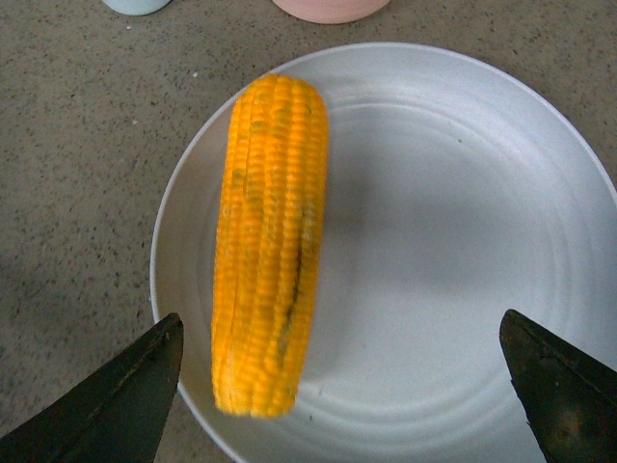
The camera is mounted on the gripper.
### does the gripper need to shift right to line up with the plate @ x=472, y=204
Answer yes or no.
yes

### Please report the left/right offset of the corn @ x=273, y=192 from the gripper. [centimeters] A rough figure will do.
left 2 centimeters

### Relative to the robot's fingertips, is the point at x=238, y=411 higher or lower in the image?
lower

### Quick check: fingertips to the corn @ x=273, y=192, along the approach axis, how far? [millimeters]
73 millimeters

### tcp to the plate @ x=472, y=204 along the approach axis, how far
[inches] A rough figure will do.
4 inches

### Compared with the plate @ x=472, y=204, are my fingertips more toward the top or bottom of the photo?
bottom

